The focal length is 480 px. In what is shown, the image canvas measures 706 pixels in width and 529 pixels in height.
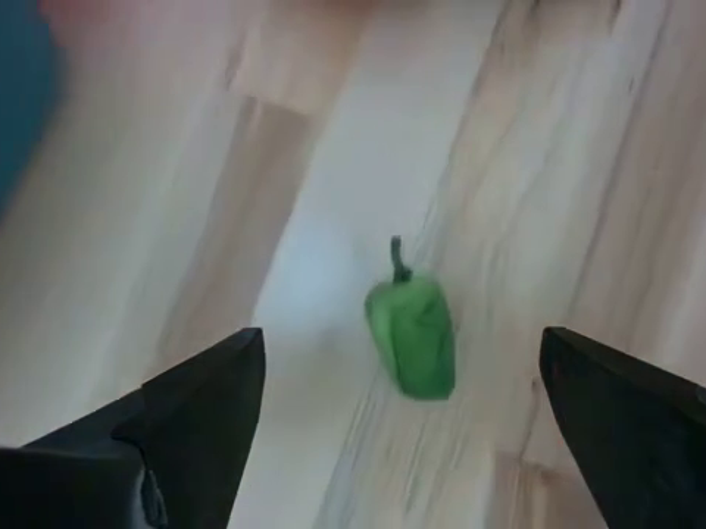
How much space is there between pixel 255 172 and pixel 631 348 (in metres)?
0.138

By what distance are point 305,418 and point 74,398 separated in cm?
8.0

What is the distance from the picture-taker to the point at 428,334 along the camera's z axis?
13.8 centimetres

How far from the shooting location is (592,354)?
87mm

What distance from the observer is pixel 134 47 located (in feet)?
0.570

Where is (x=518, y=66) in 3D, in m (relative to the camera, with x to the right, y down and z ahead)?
(0.057, -0.068, 0.163)

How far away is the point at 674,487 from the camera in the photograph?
6.6 centimetres

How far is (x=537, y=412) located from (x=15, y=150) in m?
0.193

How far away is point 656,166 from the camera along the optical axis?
0.157 metres

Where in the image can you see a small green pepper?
(412, 331)

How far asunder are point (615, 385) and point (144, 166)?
0.518ft

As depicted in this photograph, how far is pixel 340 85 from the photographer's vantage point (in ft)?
0.548

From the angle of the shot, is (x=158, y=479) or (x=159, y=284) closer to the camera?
(x=158, y=479)

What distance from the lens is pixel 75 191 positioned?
0.170 meters

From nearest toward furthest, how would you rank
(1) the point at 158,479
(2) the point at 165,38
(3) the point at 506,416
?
(1) the point at 158,479
(3) the point at 506,416
(2) the point at 165,38

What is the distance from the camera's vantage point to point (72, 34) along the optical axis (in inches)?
6.93

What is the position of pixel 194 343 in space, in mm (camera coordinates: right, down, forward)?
(-53, 27, 161)

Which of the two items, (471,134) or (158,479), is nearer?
(158,479)
